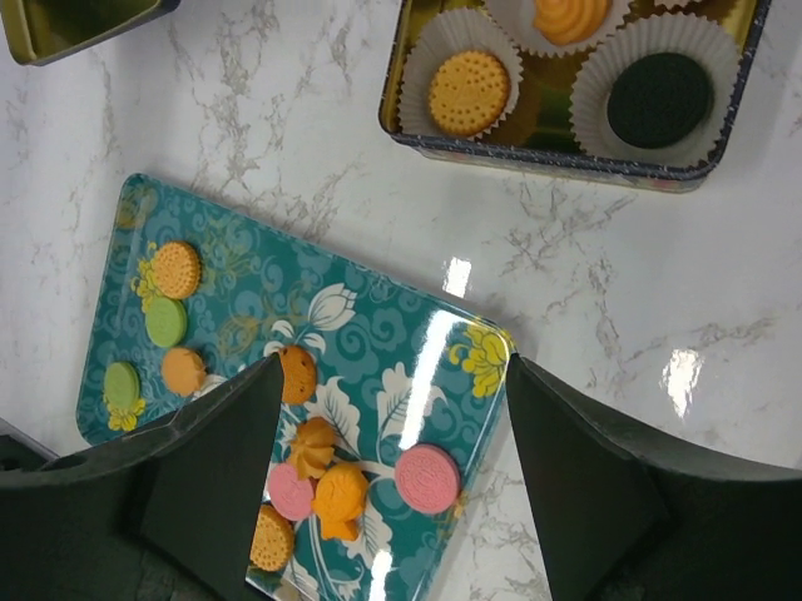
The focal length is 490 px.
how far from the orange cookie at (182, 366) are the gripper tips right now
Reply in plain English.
The gap is 30.6 centimeters.

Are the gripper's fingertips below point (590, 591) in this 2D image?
No.

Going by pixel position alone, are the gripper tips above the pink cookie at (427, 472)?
Yes.

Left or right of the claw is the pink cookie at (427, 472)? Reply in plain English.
Right!

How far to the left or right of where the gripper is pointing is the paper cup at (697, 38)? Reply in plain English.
Best guess: 14.5 centimeters to the right.

